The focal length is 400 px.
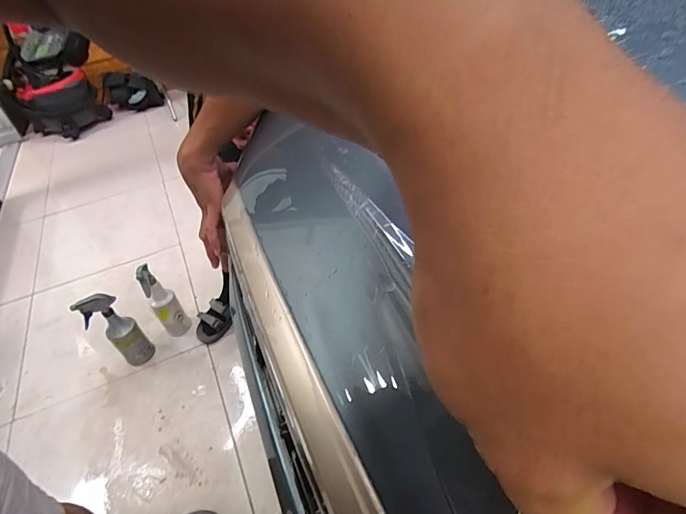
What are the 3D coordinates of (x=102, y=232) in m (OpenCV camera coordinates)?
(-1.231, -0.122, 2.018)

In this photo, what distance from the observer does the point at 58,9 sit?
6.90 inches

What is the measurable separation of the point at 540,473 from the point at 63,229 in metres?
2.549

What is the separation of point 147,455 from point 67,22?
1.156 m

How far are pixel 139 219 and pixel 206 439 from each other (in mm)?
1394

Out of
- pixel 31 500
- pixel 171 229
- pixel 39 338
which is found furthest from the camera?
pixel 171 229

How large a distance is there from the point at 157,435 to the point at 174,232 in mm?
1014

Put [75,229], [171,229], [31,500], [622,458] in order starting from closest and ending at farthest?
[622,458]
[31,500]
[171,229]
[75,229]

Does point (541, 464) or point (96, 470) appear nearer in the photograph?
point (541, 464)

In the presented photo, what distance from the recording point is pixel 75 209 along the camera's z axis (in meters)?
2.189

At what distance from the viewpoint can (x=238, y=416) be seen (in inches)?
44.09

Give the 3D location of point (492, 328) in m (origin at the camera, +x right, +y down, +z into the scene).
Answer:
(0.025, 0.012, 0.066)

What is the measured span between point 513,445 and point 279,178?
0.674m

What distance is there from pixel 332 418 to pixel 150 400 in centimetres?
117.1

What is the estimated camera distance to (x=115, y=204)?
224.7 cm

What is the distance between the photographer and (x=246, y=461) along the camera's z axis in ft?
3.375

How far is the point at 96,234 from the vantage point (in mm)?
2032

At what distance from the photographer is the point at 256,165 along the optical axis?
2.257 ft

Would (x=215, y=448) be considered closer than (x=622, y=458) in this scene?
No

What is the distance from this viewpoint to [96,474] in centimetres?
103.3

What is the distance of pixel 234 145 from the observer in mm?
713

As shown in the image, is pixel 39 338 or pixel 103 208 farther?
pixel 103 208

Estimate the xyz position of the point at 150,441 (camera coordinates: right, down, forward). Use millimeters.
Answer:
(-533, 512, 1075)
